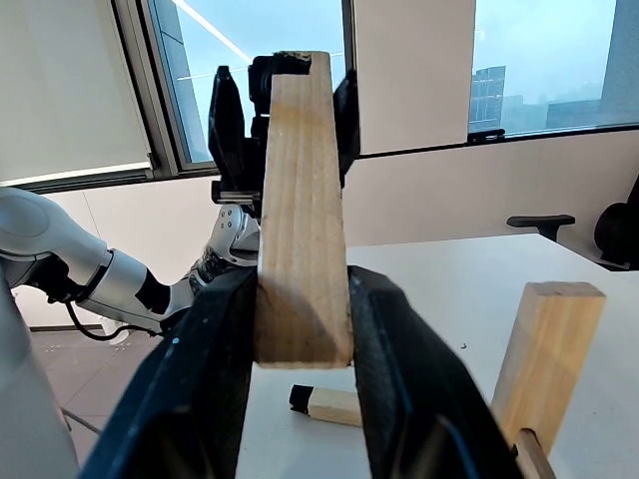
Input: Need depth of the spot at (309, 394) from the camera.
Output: about 38 cm
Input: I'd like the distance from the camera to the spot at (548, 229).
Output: about 121 cm
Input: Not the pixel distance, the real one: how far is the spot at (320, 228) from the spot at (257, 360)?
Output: about 5 cm
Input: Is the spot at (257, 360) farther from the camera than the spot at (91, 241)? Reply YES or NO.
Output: NO
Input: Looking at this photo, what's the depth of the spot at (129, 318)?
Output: about 33 cm
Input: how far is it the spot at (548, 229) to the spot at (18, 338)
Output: about 154 cm
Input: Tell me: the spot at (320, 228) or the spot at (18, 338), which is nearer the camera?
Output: the spot at (320, 228)
